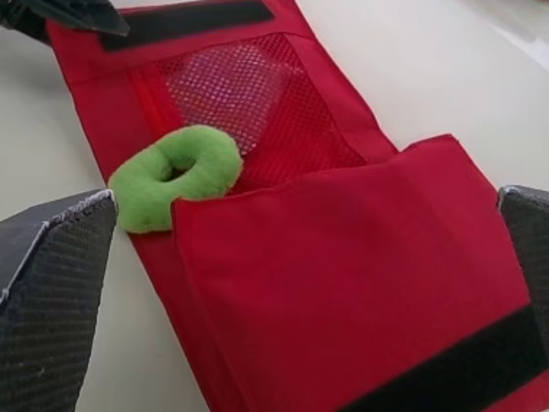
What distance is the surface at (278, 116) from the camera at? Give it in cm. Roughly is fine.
35 cm.

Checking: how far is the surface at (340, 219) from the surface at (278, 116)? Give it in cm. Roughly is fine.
11 cm.

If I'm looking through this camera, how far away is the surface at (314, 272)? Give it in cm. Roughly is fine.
25 cm.

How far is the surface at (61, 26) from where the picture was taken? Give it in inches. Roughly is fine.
13 in.

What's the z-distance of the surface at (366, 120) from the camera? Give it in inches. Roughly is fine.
15 in.

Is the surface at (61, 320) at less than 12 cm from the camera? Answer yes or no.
Yes.

